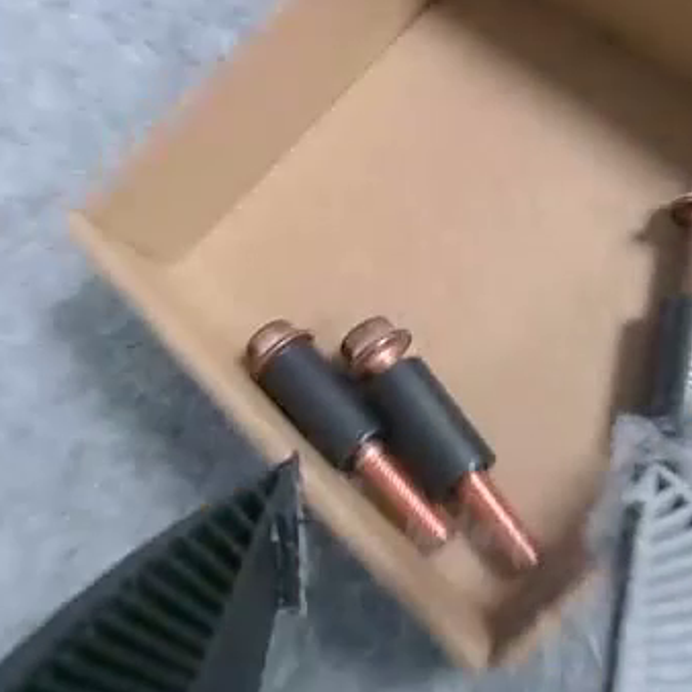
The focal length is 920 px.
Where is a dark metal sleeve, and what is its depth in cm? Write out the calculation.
Pixel: (435, 437)
Edges: (383, 372), (462, 477)
Size in the image = sqrt((462 - 383)^2 + (477 - 372)^2) = 131 px
True size ≈ 3.3 cm
Depth = focal length * true size / size in the image = 920 * 3.3 / 131 = 23.2 cm
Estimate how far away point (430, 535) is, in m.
0.23
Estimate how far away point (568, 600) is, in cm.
18.1
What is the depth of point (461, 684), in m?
0.23
